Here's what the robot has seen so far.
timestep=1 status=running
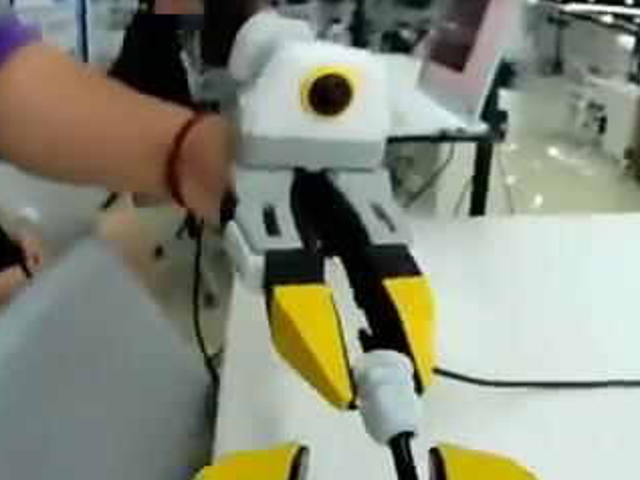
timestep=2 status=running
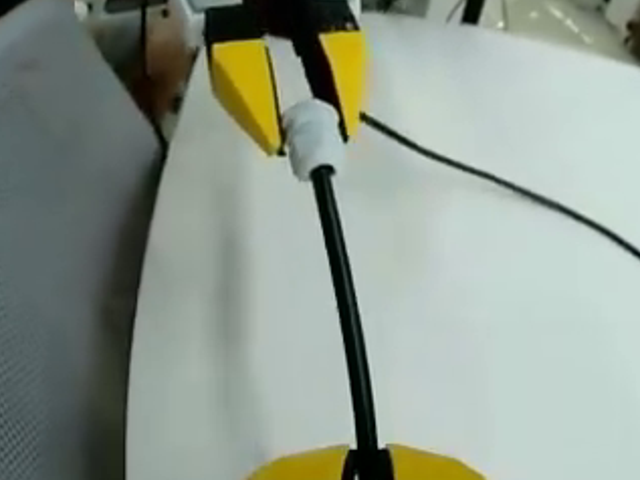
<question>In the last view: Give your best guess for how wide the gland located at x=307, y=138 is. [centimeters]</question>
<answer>1.9 centimetres</answer>
